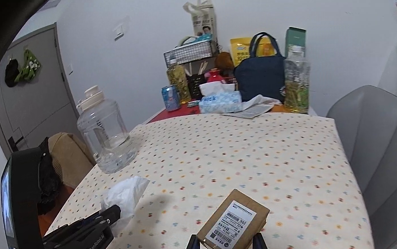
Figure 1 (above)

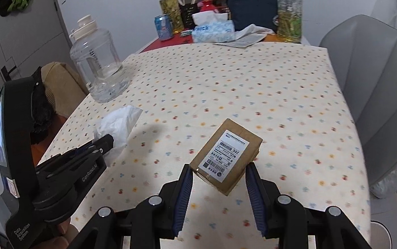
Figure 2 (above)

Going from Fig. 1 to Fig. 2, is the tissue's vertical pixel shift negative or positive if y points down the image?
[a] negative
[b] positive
[a] negative
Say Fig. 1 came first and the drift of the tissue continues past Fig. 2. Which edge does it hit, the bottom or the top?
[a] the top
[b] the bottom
[a] the top
